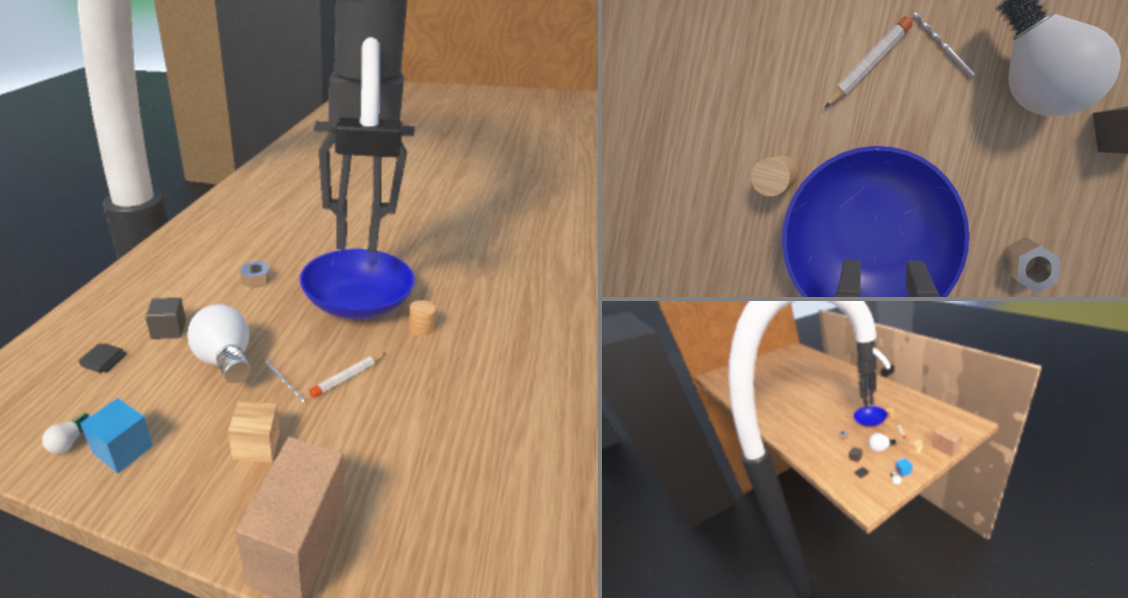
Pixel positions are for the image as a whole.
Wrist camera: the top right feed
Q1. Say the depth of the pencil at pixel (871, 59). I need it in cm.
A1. 18.4 centimeters

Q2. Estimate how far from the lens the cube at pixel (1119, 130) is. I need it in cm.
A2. 18.2 centimeters

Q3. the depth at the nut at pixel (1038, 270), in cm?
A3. 19.8 centimeters

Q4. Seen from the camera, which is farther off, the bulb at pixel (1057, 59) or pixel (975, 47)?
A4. pixel (975, 47)

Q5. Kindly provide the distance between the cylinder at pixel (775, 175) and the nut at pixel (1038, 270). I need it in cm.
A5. 21.6 centimeters

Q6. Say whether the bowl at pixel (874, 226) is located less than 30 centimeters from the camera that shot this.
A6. yep

